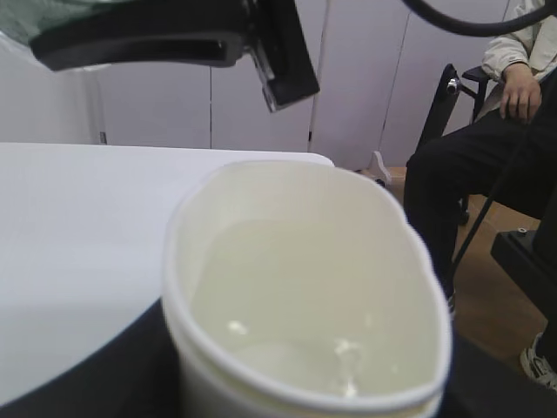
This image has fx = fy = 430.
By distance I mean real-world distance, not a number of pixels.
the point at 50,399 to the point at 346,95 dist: 169.5 centimetres
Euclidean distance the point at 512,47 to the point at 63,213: 128.5 centimetres
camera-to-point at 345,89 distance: 165.7 centimetres
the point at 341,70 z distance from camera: 161.0 centimetres
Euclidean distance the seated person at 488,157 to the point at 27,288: 98.6 centimetres
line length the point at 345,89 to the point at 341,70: 7.7 centimetres
